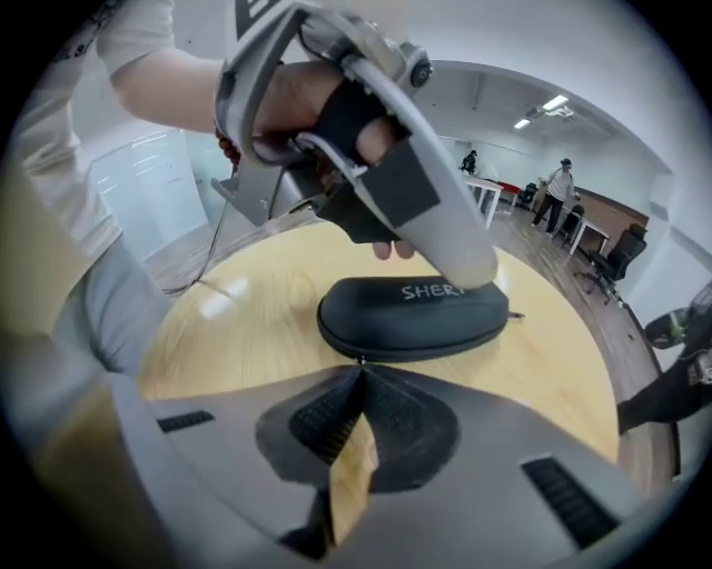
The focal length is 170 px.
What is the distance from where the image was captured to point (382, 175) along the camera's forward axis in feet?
0.21

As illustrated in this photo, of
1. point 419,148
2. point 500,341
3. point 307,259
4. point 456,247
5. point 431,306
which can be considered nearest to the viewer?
point 419,148

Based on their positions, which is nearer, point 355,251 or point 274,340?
point 274,340

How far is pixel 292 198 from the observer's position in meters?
0.10

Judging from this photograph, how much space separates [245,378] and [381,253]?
0.16 metres

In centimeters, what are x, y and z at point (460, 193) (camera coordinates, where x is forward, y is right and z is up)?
(6.1, 4.2, 3.7)

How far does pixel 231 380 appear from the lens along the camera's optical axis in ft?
0.38

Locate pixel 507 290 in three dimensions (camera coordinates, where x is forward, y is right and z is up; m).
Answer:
(0.197, 0.212, -0.014)

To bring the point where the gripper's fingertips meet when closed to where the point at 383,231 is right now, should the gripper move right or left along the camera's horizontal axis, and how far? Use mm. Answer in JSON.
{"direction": "right", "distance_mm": 23}

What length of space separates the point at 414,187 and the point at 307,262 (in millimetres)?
208

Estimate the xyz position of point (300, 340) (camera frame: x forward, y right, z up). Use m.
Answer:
(0.148, -0.056, -0.056)

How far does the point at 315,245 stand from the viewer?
286mm

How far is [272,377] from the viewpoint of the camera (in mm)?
122

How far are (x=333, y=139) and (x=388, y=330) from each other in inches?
4.63

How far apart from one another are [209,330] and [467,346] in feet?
0.86

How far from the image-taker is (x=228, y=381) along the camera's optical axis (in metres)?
0.11

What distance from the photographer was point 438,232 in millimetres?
75

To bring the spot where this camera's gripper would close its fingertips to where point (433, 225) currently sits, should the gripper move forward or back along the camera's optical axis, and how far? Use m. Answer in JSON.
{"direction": "back", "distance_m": 0.034}

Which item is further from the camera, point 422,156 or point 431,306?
point 431,306

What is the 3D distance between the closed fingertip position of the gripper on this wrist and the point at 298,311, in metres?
0.09

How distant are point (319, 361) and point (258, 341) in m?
0.07

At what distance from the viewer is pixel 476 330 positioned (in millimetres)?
113

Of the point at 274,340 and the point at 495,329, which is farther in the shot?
the point at 274,340

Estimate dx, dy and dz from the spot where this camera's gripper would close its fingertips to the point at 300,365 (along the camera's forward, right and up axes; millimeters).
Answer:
(24, -44, -19)

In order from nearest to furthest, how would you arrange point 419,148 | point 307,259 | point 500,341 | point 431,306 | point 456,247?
point 419,148 → point 456,247 → point 431,306 → point 500,341 → point 307,259

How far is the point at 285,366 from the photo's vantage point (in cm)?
12.9

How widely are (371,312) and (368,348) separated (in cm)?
2.6
